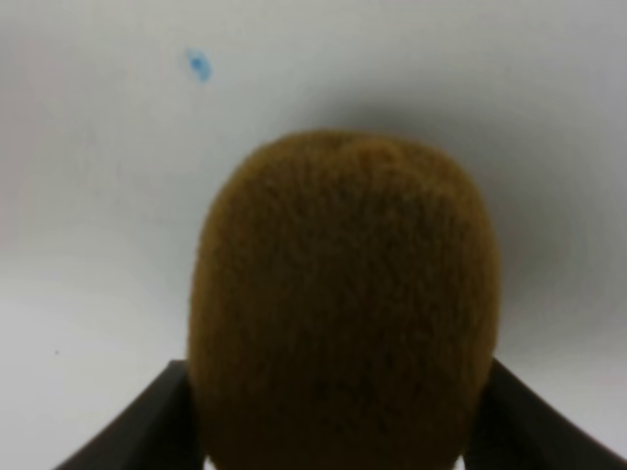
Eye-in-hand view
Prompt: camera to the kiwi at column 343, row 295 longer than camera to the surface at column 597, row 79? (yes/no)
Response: no

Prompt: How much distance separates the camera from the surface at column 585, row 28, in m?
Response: 0.113 metres

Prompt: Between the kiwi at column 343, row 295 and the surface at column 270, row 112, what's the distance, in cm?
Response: 5.3 centimetres

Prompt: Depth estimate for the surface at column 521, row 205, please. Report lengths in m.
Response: 0.129 metres

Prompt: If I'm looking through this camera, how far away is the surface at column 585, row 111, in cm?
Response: 12.0 centimetres

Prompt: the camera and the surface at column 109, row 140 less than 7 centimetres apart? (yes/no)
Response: no

